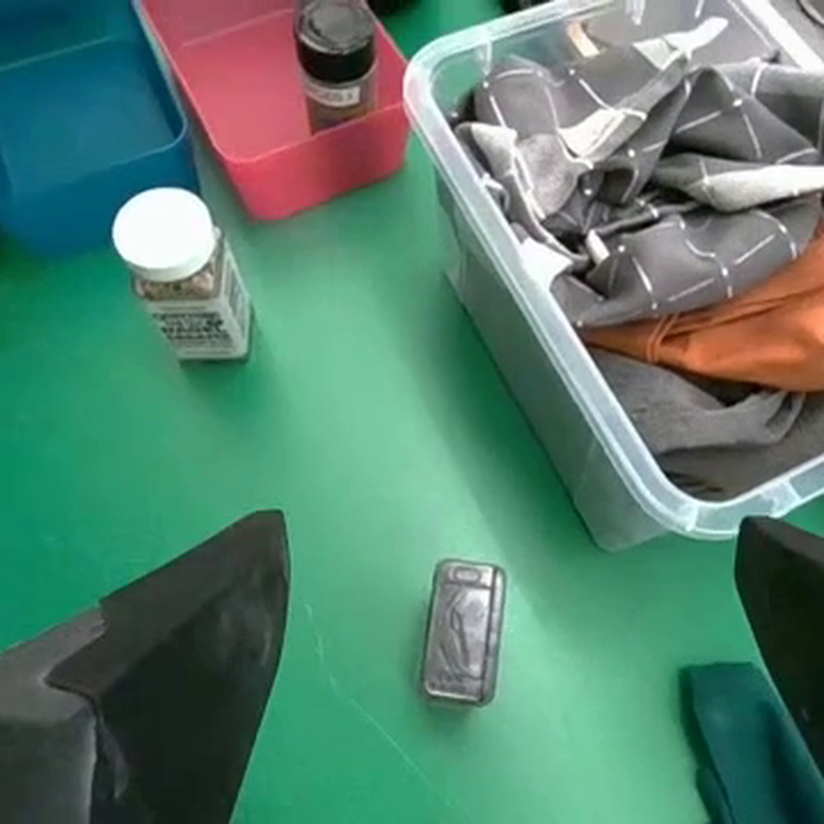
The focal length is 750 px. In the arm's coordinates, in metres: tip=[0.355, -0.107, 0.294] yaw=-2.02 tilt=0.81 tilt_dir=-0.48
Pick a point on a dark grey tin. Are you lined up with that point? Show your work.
Dark grey tin: pixel (463, 630)
Going straight down, the gripper lands at: (453, 688)
Gap right in the picture ≈ 0.003 m
Gap up in the picture ≈ 0.023 m
Picture right, in the arm's axes = (cos(yaw), sin(yaw)) = (cos(-2.02), sin(-2.02)) = (-0.434, -0.901)
Picture up, in the arm's axes = (-sin(yaw), cos(yaw)) = (0.901, -0.434)
Move = gap right * picture right + gap up * picture up = 0.003 * (-0.434, -0.901) + 0.023 * (0.901, -0.434) = (0.019, -0.013) m
Target = tip + move = (0.355, -0.107) + (0.019, -0.013) = (0.374, -0.120) m
Distance to move = sqrt(0.019^2 + (-0.013)^2) = 0.023 m
Lined up (within 0.02 m)? 0.023 >= 0.02, so no
